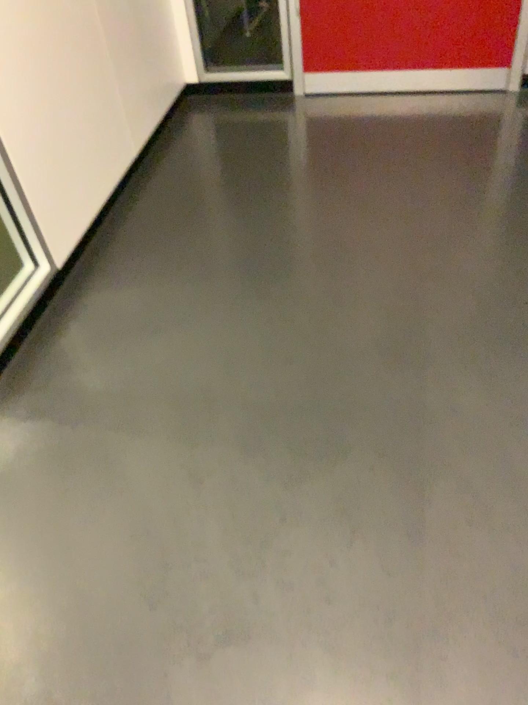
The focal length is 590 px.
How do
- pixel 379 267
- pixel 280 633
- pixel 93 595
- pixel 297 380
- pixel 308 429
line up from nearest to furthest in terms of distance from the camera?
1. pixel 280 633
2. pixel 93 595
3. pixel 308 429
4. pixel 297 380
5. pixel 379 267

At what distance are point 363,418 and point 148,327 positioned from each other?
718 millimetres

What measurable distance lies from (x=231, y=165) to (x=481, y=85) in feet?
3.99

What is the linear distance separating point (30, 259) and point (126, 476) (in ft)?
2.75

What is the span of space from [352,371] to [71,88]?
52.6 inches

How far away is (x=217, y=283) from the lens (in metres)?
1.92

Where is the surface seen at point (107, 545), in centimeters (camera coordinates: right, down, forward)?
(-34, 44, 131)

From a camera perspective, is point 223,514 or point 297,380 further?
point 297,380

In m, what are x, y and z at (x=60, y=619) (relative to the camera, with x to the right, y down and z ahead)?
(-0.41, 0.56, 1.21)

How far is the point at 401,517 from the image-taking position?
1290 mm

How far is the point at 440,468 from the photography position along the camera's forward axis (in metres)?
1.37

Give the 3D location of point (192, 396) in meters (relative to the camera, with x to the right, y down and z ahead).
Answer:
(-0.19, 0.14, 1.60)

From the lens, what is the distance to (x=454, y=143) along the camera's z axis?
243cm

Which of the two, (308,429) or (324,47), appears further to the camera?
(324,47)

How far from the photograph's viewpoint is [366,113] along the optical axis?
8.96 ft

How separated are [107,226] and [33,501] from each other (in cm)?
117

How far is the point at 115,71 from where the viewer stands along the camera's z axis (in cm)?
230

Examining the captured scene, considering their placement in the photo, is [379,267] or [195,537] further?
[379,267]

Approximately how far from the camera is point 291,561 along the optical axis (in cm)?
125

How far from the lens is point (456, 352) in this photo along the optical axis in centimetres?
161

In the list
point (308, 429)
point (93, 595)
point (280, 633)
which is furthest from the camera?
point (308, 429)

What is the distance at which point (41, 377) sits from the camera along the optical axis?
171 cm

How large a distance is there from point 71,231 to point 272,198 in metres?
0.75
